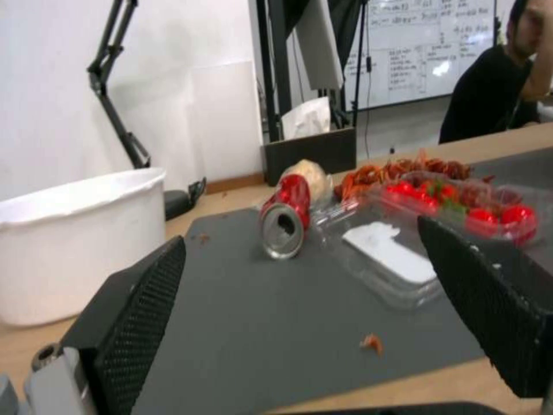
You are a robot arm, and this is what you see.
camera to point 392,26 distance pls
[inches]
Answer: 97.1 inches
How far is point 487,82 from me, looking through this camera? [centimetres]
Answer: 159.4 centimetres
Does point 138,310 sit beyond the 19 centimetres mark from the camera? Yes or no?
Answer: No
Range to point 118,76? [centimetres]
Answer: 65.6 centimetres
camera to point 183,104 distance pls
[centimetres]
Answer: 68.4 centimetres
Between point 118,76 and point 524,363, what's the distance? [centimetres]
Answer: 77.6 centimetres
